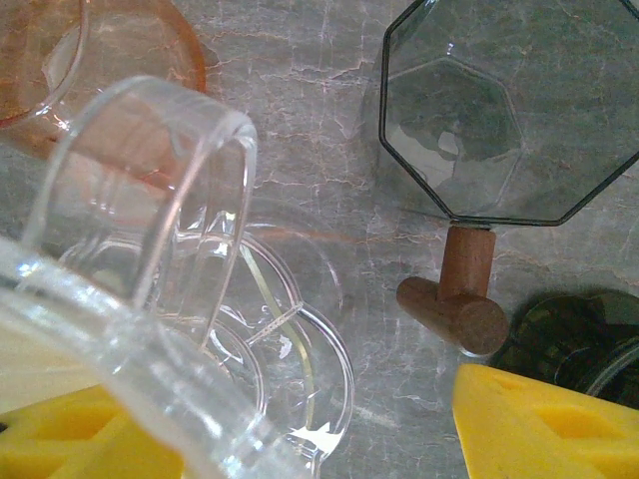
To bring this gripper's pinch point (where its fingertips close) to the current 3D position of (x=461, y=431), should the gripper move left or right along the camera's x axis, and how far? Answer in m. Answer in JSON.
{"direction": "right", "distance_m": 0.031}

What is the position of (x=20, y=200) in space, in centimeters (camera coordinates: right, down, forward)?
(-17.6, -2.1, 22.5)

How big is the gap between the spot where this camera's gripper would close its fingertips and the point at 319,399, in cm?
14.2

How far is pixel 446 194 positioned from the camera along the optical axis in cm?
21.1

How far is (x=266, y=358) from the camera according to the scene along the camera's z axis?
0.22 metres

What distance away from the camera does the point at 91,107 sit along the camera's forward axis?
211 mm

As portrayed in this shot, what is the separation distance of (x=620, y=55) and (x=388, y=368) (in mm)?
206

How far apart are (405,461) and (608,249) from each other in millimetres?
163

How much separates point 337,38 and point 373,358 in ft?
0.58

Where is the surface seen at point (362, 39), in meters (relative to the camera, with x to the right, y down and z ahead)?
(0.021, -0.105, 0.208)

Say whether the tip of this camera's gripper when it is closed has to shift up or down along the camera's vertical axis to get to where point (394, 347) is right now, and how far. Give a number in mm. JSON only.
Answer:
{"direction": "down", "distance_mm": 28}

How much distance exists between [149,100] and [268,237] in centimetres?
9.9

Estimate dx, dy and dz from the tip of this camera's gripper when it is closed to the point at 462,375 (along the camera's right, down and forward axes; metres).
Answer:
(0.031, -0.003, -0.005)

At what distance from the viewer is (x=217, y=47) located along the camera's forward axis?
0.21 meters

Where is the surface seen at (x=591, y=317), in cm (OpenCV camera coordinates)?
(13.9, 4.2, 20.1)

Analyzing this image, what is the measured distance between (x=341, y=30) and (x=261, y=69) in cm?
4.8

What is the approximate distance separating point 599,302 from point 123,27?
300 millimetres

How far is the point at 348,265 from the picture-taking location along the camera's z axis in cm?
21.7

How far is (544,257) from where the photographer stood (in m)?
0.21

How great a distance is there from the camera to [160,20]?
21.2 cm

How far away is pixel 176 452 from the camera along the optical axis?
82mm

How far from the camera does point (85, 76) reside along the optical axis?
21.7 centimetres
